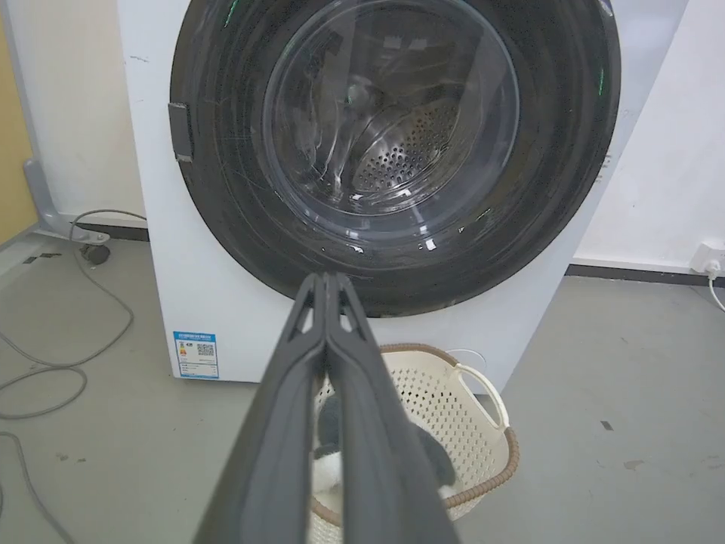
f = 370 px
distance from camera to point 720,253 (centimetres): 122.0
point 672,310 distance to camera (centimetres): 114.8
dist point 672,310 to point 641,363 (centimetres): 35.3
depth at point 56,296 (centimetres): 83.3
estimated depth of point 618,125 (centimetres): 46.5
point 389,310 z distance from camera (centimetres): 54.9
